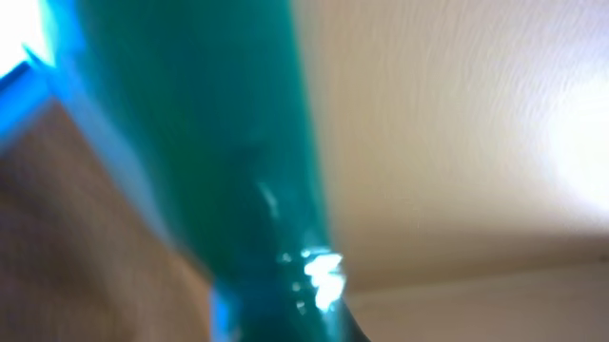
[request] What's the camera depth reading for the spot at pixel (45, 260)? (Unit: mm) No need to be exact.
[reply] about 152 mm
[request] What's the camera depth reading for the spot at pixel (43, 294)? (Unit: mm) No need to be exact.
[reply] about 148 mm
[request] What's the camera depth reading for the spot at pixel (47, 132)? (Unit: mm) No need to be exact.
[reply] about 166 mm
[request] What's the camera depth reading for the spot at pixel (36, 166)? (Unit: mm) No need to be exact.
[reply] about 156 mm
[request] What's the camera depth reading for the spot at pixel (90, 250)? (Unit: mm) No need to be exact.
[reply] about 178 mm
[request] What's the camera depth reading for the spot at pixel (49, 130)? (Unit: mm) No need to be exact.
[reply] about 167 mm
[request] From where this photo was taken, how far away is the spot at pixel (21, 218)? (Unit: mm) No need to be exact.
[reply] about 145 mm
